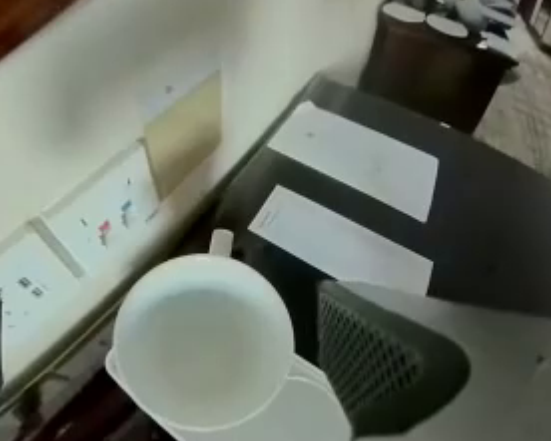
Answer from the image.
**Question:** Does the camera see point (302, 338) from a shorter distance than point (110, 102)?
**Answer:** no

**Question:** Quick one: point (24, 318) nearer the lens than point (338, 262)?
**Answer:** yes

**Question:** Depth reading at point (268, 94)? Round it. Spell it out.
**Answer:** thirty-seven centimetres

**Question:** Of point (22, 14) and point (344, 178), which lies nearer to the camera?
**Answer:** point (22, 14)

